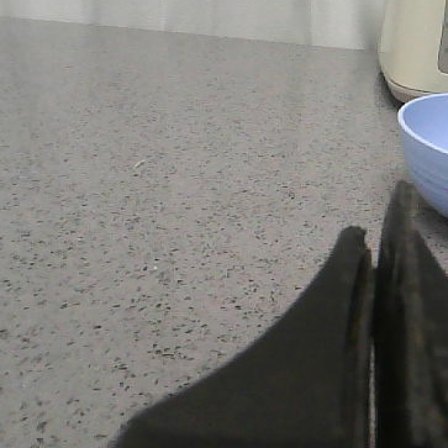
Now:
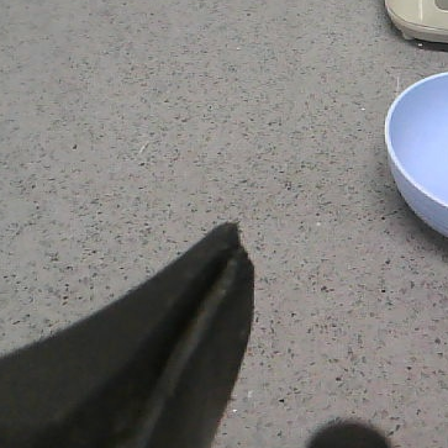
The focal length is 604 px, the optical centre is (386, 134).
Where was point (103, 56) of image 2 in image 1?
[106, 108]
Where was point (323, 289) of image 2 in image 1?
hidden
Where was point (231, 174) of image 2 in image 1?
[230, 186]
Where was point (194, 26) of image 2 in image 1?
[200, 96]
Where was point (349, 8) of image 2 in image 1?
[352, 93]
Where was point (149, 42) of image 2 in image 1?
[154, 102]
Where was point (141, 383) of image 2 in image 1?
on the gripper
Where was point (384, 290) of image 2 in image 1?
hidden
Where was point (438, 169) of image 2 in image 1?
out of view
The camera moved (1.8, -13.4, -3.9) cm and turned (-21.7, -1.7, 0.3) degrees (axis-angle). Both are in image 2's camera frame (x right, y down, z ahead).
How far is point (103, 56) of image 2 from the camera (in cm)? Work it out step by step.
In image 1: (106, 108)
Lens distortion: small
Corrected for the turn = (106, 108) rotated by (21.7, 1.7, -0.3) degrees = (102, -133)
Shift in y = -133 - 56 = -189 px
Pixels from centre = -133 - 134 = -267 px
Depth = (focal length × move down - pixels from centre × move ahead) / shift = (604 × (-13.4) - (-267) × (-3.9)) / (-189) = (-8093.6 - 1041.3) / (-189) = -9134.9 / (-189) = 48.3 cm
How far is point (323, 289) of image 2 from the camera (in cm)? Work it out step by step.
In image 1: hidden, so can't triangulate
Estimated depth ≈ 33.8 cm
